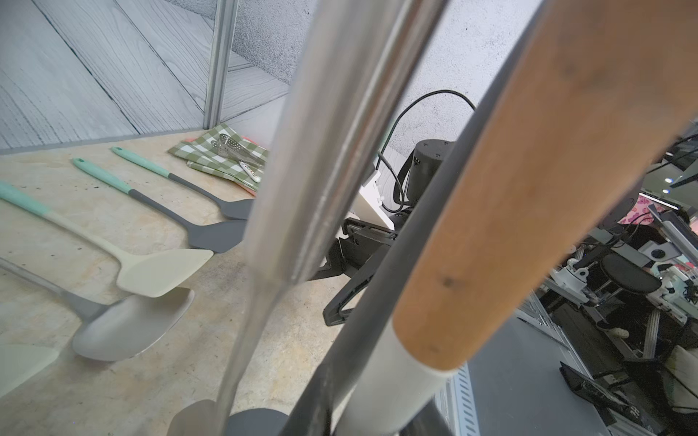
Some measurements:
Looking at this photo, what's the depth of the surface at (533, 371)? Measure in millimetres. 572mm
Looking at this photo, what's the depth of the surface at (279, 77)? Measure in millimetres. 684mm
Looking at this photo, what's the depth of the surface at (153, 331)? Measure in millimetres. 265mm
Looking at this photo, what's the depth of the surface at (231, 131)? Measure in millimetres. 688mm
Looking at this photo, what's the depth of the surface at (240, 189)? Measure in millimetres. 559mm
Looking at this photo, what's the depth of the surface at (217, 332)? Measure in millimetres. 315mm
